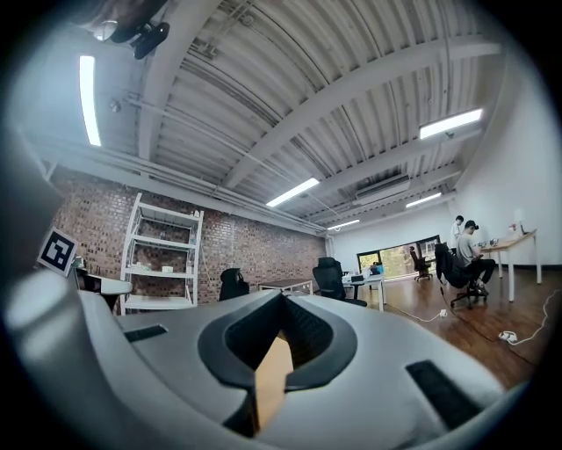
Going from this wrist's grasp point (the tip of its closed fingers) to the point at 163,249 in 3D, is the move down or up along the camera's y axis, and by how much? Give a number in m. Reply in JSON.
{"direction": "down", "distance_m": 0.346}

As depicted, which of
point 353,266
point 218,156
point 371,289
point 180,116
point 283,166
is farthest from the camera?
point 353,266

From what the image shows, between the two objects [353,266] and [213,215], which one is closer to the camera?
[213,215]

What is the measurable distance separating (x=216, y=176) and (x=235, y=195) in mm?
554

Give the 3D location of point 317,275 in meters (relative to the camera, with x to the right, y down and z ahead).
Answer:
(0.496, 0.752, 1.833)

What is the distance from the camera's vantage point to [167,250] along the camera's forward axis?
1702 mm

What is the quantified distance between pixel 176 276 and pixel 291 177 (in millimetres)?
2516

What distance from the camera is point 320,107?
113.8 centimetres

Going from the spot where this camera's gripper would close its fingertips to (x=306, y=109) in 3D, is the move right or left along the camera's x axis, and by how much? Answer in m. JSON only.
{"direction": "right", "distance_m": 0.271}

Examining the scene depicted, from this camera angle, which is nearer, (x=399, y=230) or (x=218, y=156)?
(x=218, y=156)

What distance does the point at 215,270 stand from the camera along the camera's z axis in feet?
7.373

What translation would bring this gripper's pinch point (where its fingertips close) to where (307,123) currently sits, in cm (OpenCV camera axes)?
(28.5, -119.2, 118.8)

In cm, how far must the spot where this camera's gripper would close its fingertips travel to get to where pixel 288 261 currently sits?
379.7

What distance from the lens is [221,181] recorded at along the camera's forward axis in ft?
8.173

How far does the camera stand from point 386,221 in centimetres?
383.8

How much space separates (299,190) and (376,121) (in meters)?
1.572

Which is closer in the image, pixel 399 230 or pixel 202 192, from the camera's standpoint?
pixel 202 192

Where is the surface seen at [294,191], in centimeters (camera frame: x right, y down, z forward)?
(18.7, -53.9, 215.7)

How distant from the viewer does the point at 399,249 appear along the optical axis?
11.181 ft

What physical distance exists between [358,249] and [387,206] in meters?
1.752

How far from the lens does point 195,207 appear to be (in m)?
2.303

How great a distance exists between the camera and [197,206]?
7.644 feet

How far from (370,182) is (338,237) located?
2.650 m

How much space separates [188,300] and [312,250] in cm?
409.1

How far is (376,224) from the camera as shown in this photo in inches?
160.53

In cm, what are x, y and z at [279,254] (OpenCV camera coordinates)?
(-9.8, 83.9, 358.4)

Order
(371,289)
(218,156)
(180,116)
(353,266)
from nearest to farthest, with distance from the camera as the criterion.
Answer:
(180,116)
(218,156)
(371,289)
(353,266)
